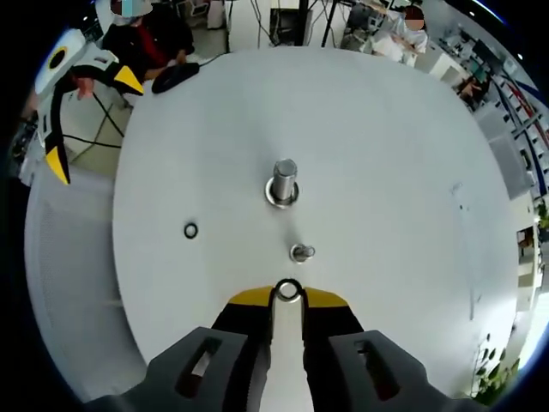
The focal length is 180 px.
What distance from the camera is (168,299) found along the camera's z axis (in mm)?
168

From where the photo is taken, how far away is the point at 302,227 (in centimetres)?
20.1

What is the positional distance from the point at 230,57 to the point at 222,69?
65 millimetres

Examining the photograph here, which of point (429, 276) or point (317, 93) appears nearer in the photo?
point (429, 276)

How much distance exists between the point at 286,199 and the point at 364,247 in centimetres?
11.0

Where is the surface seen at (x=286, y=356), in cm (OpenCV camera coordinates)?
(0.7, 16.7, 15.8)

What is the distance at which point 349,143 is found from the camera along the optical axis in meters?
0.24

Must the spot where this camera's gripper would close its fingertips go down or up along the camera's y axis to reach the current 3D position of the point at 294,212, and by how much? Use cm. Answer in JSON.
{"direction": "up", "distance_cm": 5.9}

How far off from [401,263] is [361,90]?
319 millimetres

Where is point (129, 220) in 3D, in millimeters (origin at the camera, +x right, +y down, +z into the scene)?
(-213, 14, 190)

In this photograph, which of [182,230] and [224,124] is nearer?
[182,230]

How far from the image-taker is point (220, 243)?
0.19m

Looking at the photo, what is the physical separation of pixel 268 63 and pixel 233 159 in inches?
10.00

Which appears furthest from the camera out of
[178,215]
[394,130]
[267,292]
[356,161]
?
[394,130]

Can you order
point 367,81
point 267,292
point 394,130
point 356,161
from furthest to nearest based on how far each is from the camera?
point 367,81 > point 394,130 > point 356,161 > point 267,292

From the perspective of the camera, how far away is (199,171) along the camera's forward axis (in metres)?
0.21

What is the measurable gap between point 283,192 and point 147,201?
0.609 ft

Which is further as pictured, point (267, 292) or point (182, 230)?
point (182, 230)

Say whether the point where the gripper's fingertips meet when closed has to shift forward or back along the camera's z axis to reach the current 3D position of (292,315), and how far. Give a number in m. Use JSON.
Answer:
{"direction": "forward", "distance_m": 0.048}

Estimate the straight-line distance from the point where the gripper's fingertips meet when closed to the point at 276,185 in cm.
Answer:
9.2

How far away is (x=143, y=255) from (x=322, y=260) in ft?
0.73

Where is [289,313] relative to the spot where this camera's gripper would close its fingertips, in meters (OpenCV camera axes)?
(0.005, 0.050, 0.049)

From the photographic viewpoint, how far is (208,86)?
262mm

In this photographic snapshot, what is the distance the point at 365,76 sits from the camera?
30.0cm

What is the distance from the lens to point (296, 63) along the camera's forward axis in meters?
0.29

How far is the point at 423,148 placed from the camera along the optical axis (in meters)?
0.25

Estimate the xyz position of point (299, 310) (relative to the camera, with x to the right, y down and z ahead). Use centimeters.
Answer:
(2.0, 10.8, 17.5)
